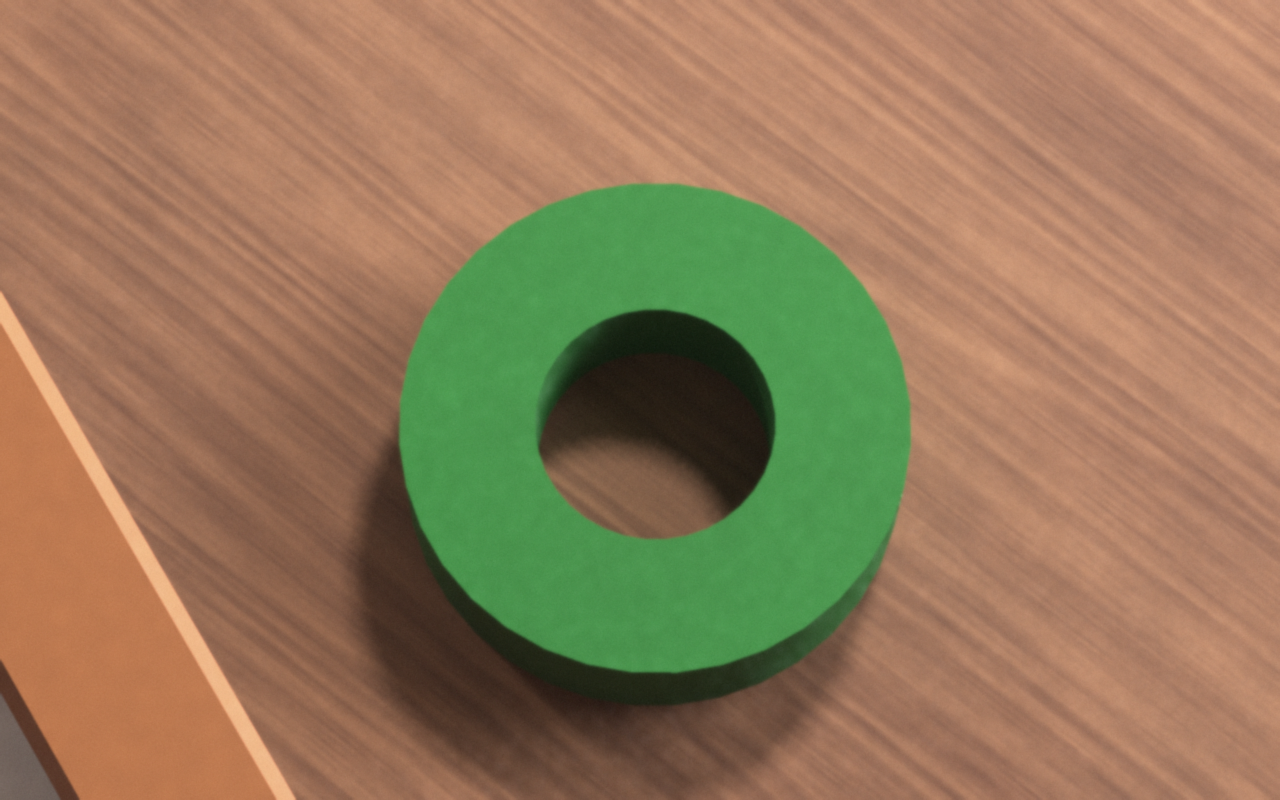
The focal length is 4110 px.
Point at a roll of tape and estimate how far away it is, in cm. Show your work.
Pixel: (712, 313)
Opposite edges: (655, 183), (655, 704)
Span in the image = 704 - 183 = 521 px
Actual span ≈ 7.0 cm
Depth = focal length × actual span / span in the image = 4110 × 7.0 / 521 = 55.2 cm
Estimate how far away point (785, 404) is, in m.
0.546
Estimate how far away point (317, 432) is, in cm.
56.5
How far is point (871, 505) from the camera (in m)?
0.542
